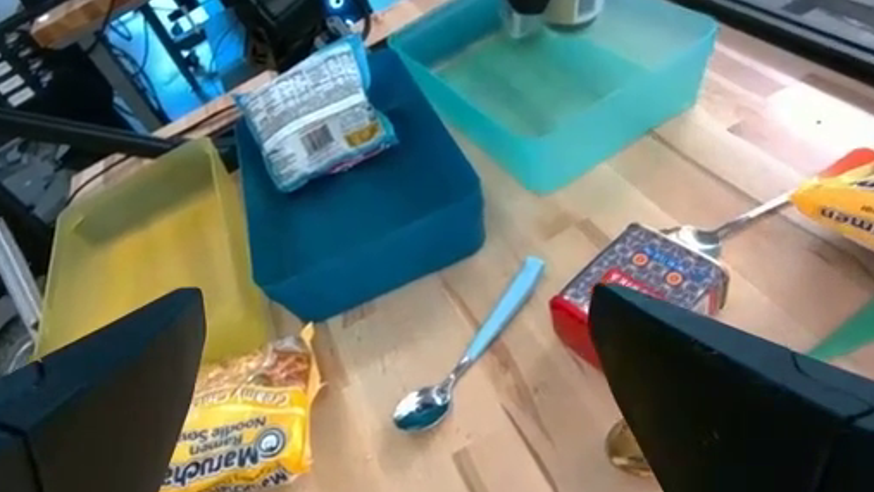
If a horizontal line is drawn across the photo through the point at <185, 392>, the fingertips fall above it.
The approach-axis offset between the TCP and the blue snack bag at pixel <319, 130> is 44 cm.
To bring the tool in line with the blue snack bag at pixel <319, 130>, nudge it left.
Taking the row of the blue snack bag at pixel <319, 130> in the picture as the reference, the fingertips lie below it.
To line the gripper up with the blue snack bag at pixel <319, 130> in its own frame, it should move 5 cm left and 5 cm down.
